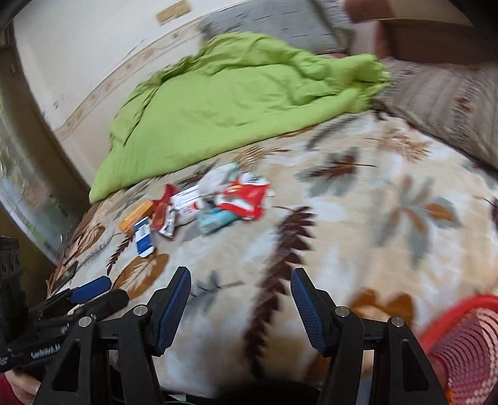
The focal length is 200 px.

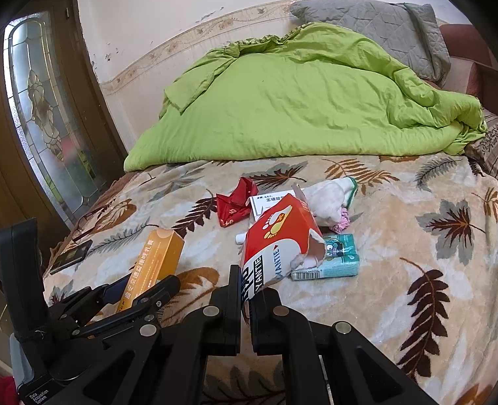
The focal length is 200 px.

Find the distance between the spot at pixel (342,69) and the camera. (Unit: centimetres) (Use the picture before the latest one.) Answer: ~45.0 cm
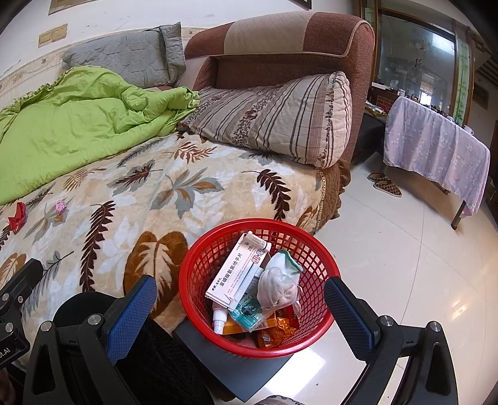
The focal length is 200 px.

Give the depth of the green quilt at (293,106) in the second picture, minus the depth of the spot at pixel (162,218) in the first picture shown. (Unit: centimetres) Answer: 14.4 cm
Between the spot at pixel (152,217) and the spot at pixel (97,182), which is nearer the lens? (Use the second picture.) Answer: the spot at pixel (152,217)
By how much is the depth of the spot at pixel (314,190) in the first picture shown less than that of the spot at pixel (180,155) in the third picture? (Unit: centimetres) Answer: 19.1 cm
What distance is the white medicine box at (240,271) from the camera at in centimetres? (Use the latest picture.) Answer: ~29.2 cm
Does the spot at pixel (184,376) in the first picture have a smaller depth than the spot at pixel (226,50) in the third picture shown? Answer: yes
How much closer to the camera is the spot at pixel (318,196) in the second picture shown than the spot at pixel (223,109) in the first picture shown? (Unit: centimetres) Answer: 38.9 cm
